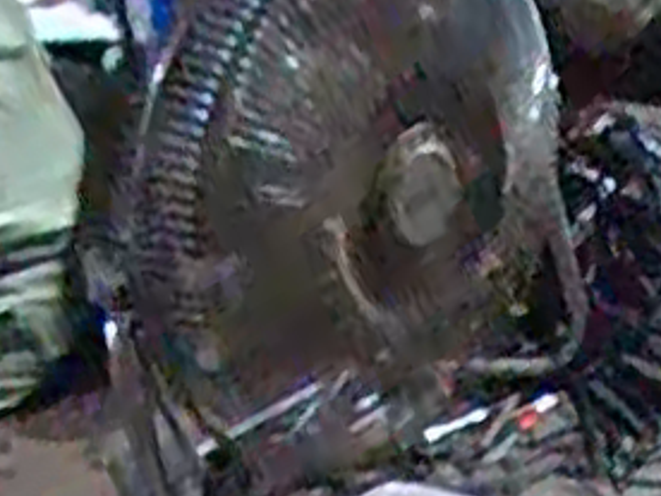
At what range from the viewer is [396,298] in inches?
45.24

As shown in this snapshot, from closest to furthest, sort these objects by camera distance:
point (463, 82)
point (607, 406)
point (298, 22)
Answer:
point (298, 22) < point (463, 82) < point (607, 406)

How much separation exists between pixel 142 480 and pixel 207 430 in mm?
71

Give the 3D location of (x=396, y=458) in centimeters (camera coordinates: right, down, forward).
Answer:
(5.4, 17.2, 119.7)

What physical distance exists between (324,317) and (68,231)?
9.51 inches

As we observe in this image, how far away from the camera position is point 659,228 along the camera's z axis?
132.7cm

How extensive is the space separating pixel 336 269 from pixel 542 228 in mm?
173

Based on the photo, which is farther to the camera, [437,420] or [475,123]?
[437,420]

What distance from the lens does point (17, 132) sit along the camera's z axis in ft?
3.971

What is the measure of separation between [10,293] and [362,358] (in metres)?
0.301

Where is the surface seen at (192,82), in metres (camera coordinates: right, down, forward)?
(-0.086, -0.104, 0.929)

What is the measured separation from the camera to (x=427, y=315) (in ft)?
3.828

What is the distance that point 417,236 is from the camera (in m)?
1.122

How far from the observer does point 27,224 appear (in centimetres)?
121.7

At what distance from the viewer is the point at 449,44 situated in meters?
1.063

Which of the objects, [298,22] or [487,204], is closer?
[298,22]

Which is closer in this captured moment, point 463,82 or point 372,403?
point 463,82

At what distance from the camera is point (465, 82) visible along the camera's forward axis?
1.079 metres

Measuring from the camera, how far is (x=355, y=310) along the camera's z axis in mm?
1149

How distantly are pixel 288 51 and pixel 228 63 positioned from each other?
48mm

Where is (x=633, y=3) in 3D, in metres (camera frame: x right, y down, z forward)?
(0.388, -0.313, 1.868)

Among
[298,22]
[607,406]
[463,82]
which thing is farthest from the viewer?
[607,406]

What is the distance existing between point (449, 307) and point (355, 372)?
9.1 centimetres
